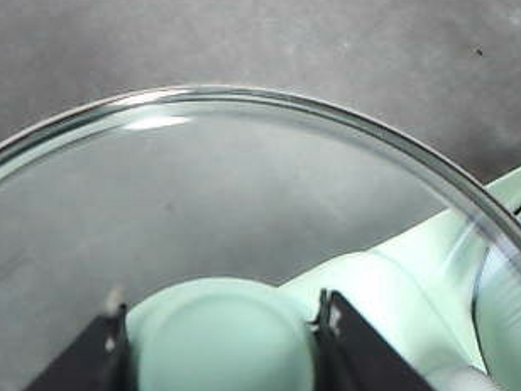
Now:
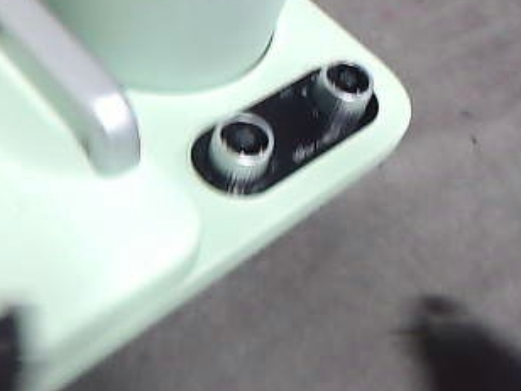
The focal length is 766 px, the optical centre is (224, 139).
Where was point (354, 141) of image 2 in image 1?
out of view
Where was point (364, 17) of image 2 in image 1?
out of view
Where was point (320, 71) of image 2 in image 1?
out of view
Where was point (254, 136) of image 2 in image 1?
out of view
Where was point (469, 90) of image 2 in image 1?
out of view
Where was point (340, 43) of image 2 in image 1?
out of view
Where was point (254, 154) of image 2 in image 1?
out of view
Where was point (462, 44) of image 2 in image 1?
out of view
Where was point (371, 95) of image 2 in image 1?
out of view
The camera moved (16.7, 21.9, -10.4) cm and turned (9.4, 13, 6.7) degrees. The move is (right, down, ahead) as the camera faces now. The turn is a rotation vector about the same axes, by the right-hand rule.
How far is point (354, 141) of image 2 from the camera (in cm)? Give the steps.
Match in image 1: out of view, so can't triangulate
Depth by eye ≈ 44.3 cm
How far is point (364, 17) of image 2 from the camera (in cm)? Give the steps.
Match in image 1: out of view, so can't triangulate
Depth by eye ≈ 60.3 cm
